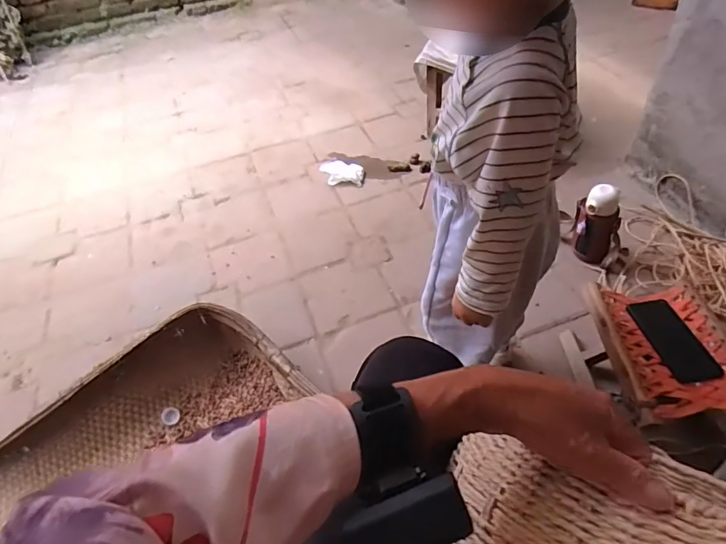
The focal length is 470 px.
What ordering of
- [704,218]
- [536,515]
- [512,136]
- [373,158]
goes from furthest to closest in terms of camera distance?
[373,158] → [704,218] → [512,136] → [536,515]

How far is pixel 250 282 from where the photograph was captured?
1.265 meters

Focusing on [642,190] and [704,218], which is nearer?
[704,218]

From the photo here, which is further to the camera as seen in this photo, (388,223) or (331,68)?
(331,68)

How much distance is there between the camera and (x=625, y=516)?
294 millimetres

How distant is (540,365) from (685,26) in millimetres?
904

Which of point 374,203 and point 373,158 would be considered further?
point 373,158

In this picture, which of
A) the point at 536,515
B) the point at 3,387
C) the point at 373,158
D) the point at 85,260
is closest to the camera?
the point at 536,515

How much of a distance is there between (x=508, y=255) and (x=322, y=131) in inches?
53.24

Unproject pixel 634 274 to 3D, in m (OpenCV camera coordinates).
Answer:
(0.684, 0.005, 1.166)

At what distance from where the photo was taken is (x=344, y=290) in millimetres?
1217

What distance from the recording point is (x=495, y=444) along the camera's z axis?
385mm

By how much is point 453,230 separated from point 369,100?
138.0 cm

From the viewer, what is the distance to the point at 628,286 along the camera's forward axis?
3.779ft

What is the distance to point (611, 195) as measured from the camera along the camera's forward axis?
3.476ft

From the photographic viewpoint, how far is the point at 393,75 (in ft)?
6.328

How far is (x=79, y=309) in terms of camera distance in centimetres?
128.9

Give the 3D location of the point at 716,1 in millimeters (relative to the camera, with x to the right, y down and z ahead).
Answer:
(805, -615, 1015)

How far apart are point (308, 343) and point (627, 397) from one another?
65.4 centimetres

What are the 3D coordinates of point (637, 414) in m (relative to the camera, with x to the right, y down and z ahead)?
(0.432, 0.222, 0.739)

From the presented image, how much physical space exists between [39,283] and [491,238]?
134.7 centimetres

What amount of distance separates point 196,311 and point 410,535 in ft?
2.409

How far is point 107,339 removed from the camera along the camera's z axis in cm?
120.6
